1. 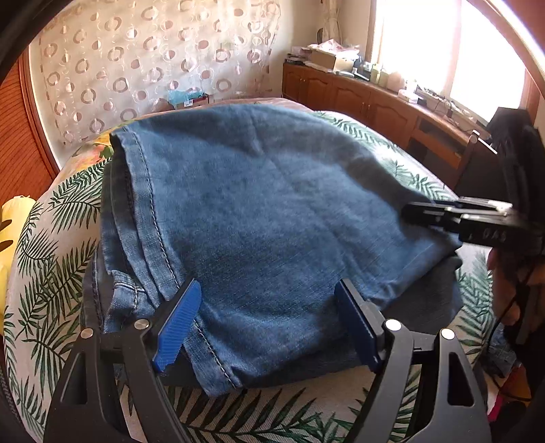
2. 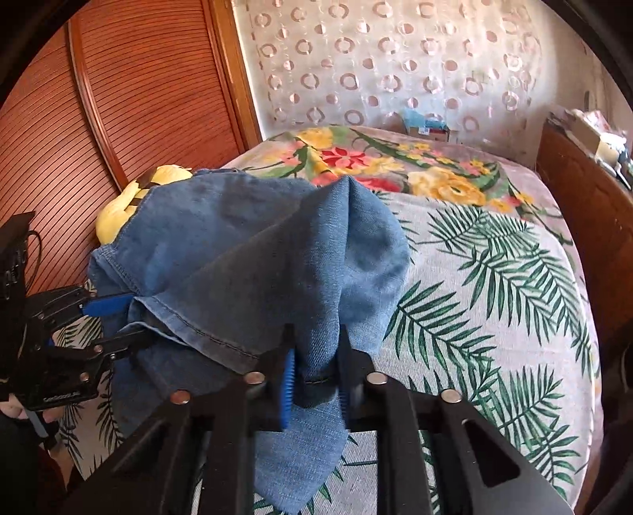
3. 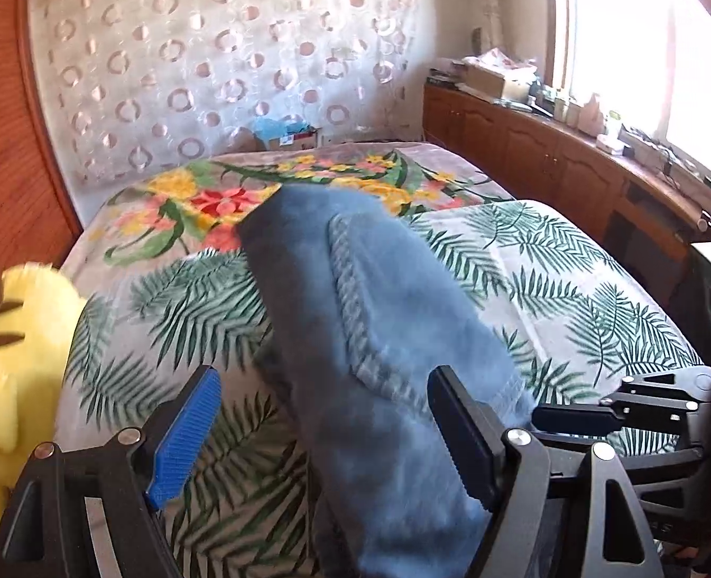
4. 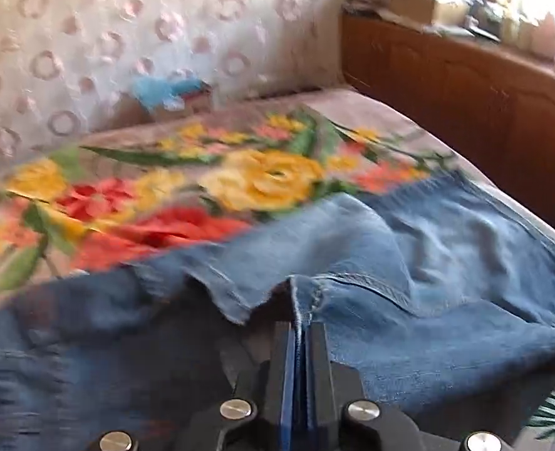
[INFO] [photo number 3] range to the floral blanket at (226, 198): 96.9 cm
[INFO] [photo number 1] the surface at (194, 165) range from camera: 14.6 cm
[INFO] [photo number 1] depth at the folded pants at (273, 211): 13.4 cm
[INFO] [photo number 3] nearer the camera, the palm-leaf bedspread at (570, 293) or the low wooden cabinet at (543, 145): the palm-leaf bedspread
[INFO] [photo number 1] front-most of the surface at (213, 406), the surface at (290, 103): the surface at (213, 406)
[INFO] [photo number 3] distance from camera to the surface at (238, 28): 125.1 cm
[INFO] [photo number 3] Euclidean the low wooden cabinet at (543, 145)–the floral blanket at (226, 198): 136.4 cm
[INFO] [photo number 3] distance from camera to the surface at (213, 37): 122.9 cm
